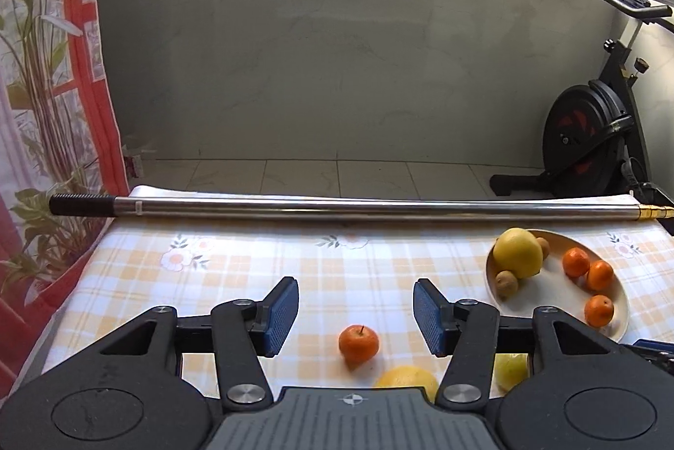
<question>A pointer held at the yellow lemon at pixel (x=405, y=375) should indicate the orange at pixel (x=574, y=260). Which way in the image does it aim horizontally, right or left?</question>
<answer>Right</answer>
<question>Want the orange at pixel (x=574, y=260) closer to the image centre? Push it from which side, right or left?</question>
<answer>Right</answer>
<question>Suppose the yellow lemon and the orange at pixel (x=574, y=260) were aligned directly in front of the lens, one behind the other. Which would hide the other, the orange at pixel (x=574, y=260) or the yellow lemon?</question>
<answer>The yellow lemon</answer>
